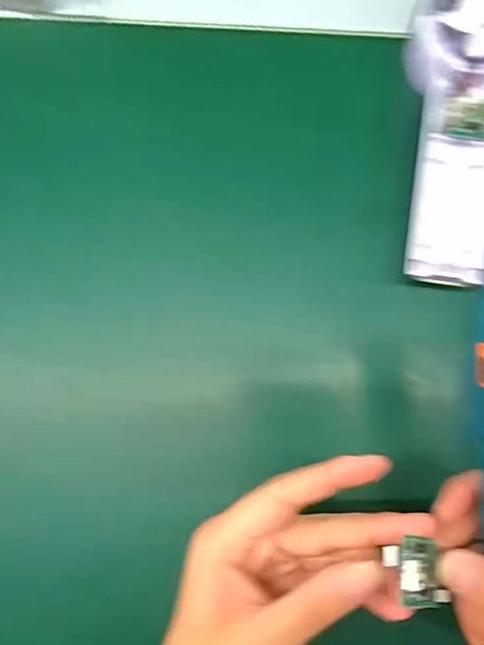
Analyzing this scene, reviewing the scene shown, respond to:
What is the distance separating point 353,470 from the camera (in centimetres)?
20.3

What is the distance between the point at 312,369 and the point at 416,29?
34.0 centimetres

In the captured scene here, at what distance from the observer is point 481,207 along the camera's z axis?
0.28 m

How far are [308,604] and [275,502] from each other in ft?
0.15

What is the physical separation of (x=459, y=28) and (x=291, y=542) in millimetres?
285

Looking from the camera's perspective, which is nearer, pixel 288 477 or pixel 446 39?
pixel 288 477

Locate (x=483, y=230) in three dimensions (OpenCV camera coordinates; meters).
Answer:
(0.138, -0.051, 0.280)

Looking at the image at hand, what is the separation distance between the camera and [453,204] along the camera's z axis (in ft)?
0.94

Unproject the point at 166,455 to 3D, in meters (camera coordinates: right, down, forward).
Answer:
(-0.079, 0.146, 0.528)

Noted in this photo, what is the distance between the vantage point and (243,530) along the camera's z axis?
212 mm

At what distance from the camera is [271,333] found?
571 mm

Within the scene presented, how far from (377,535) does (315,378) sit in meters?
0.36

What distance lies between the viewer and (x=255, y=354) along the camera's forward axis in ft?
1.86

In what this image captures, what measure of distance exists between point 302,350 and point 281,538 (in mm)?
356

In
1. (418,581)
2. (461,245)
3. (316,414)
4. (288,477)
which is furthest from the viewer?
(316,414)

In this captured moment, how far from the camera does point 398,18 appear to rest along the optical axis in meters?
0.31

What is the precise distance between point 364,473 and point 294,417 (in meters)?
0.36

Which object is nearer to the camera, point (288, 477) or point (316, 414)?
point (288, 477)

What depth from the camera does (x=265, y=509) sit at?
8.29 inches

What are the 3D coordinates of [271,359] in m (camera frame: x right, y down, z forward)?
(0.036, 0.046, 0.567)

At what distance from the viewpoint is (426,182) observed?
287 millimetres

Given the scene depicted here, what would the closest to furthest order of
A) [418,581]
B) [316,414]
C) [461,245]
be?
[418,581] → [461,245] → [316,414]
